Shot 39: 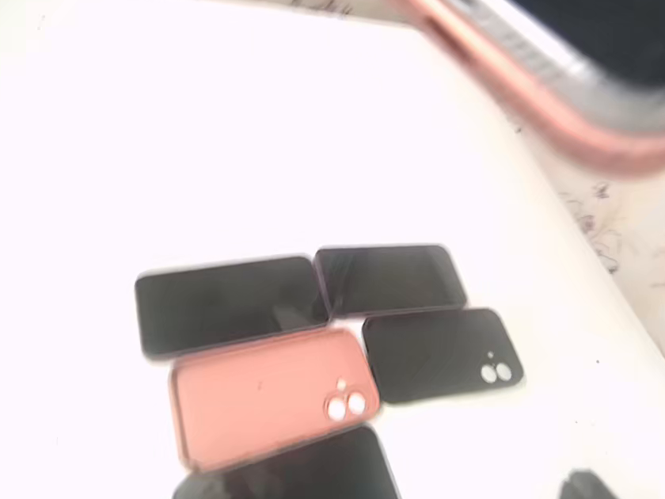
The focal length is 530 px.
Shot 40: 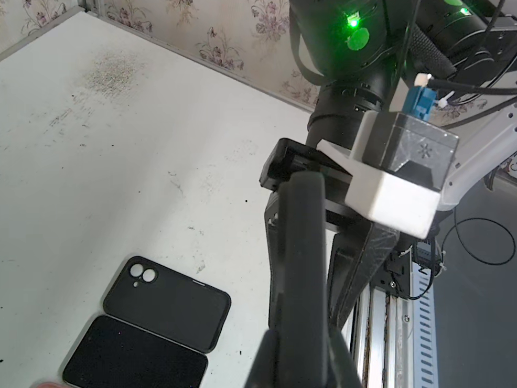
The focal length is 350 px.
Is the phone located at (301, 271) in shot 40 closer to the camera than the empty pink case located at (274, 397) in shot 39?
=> yes
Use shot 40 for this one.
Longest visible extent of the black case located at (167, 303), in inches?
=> 6.0 inches
